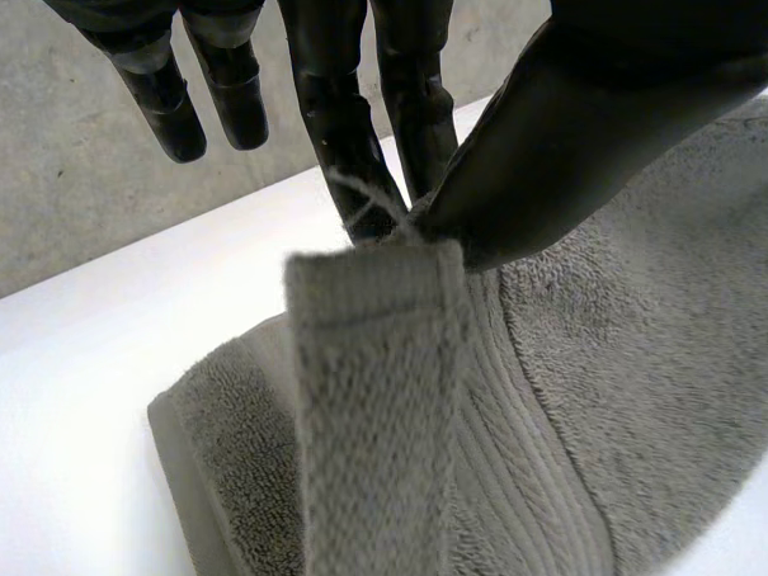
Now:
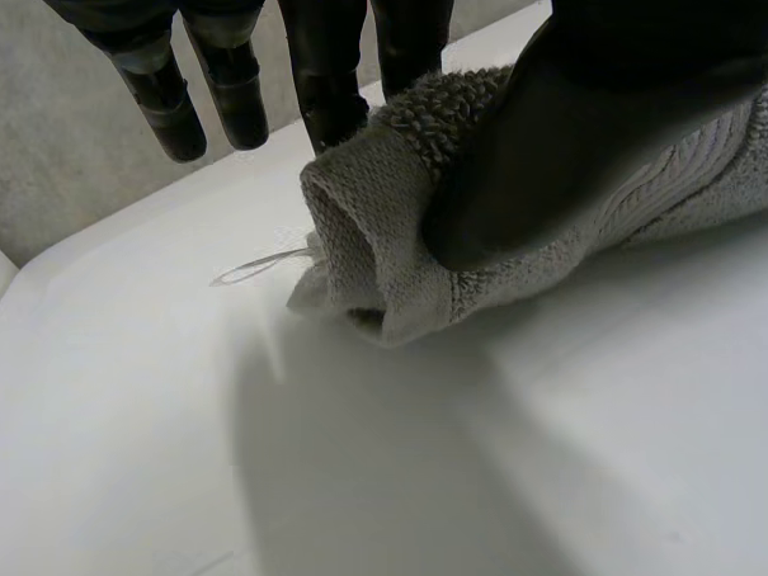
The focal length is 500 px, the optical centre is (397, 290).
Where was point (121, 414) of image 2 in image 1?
out of view
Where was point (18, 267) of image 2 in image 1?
out of view
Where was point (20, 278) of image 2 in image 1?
out of view
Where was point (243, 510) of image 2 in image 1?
out of view
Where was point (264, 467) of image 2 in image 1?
out of view
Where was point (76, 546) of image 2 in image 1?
out of view
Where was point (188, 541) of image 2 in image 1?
out of view
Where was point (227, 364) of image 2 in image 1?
out of view
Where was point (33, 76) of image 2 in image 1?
out of view
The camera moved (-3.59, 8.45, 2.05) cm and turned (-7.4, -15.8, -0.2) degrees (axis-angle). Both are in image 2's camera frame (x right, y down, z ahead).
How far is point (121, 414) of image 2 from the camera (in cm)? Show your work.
Same point in image 1: out of view, so can't triangulate
Depth by eye ≈ 23.4 cm
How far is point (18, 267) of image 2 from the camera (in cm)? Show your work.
Same point in image 1: out of view, so can't triangulate
Depth by eye ≈ 57.9 cm
